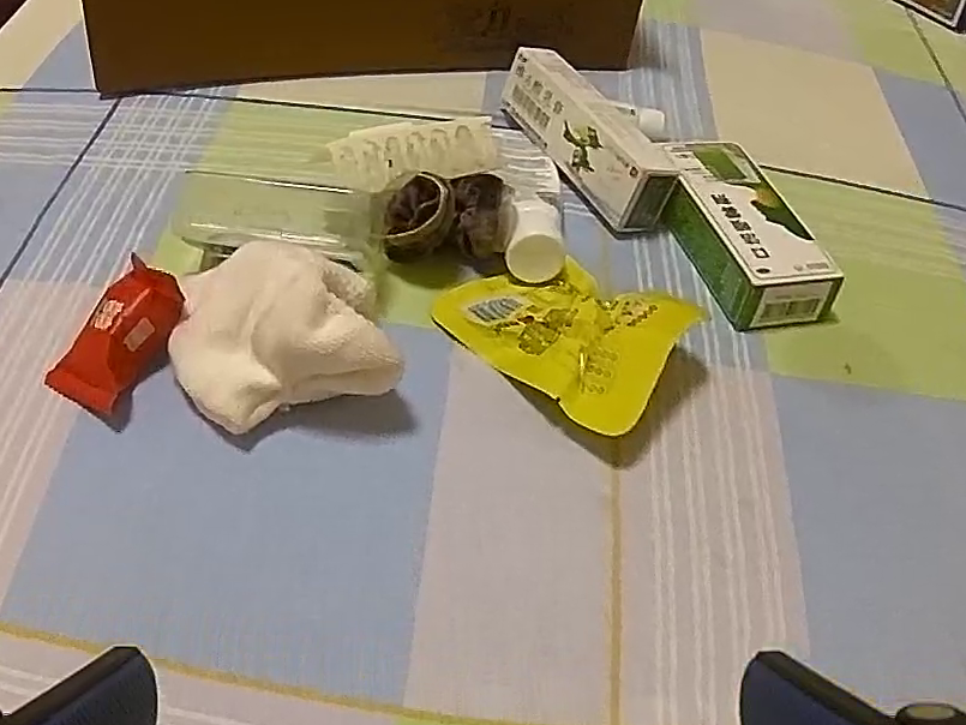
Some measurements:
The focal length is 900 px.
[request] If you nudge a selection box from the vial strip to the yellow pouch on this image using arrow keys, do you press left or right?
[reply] right
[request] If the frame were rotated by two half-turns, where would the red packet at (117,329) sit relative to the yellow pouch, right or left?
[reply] left
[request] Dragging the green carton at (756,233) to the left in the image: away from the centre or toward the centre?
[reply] toward the centre
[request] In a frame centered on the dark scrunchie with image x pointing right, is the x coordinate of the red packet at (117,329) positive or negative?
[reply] negative
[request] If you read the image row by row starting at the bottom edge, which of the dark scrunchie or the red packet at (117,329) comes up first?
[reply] the red packet
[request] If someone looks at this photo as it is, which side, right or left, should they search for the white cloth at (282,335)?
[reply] left
